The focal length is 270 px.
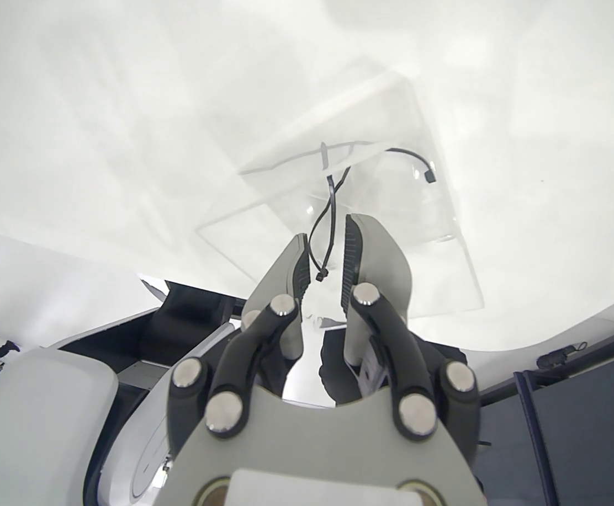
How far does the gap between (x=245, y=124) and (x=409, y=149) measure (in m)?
0.070

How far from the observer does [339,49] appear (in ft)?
0.271

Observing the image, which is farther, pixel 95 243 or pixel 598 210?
pixel 95 243

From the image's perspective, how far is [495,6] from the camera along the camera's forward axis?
6.6 centimetres

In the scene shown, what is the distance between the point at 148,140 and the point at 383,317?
13.1 cm

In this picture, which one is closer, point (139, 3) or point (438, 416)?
point (438, 416)

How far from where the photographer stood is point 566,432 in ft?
4.495

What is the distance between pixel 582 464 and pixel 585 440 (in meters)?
0.123

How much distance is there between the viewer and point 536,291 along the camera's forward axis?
0.159m

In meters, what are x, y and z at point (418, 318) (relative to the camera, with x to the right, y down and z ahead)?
(0.090, 0.051, 0.206)

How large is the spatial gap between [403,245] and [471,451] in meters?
0.105

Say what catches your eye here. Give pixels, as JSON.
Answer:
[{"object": "looped black zip tie", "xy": [329, 215]}, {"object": "clear plastic tray", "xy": [431, 241]}]

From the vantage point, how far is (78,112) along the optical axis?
0.390ft

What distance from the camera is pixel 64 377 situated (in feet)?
1.050

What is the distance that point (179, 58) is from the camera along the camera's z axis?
0.307ft

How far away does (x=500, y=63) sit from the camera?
0.076 m

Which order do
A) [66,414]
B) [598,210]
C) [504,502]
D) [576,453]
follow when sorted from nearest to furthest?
[598,210] → [66,414] → [576,453] → [504,502]

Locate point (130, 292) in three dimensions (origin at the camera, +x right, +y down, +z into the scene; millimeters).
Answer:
(-1035, 233, 1601)
